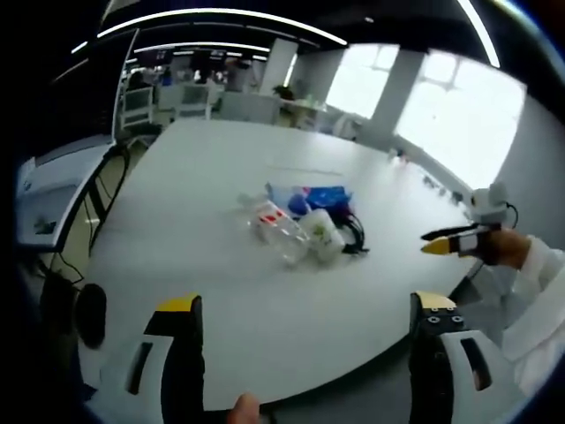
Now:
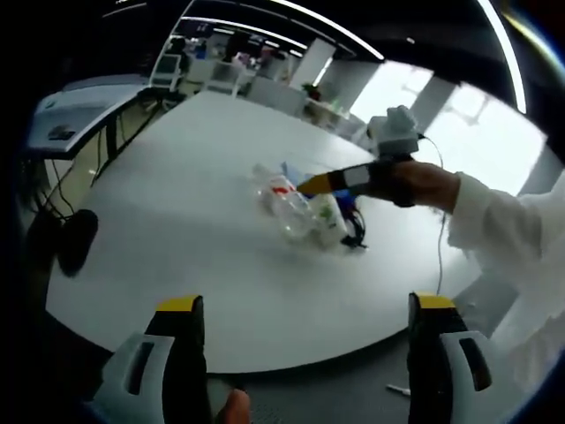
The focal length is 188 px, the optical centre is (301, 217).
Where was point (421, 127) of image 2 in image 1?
[398, 104]
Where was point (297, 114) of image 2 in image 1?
[273, 119]
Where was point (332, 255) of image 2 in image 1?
[333, 269]
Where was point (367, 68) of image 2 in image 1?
[333, 56]
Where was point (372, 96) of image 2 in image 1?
[345, 83]
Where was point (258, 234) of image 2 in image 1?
[256, 268]
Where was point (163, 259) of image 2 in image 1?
hidden
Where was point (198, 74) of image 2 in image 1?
[168, 102]
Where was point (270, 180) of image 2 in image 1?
[256, 210]
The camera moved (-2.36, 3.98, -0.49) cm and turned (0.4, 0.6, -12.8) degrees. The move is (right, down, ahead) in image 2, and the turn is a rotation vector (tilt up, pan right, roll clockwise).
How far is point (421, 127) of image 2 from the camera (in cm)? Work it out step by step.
In image 1: (398, 104)
Lens distortion: too large to triangulate
Depth ~ 239.6 cm
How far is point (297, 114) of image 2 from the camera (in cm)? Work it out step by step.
In image 1: (273, 119)
Lens distortion: too large to triangulate
Depth ~ 133.5 cm
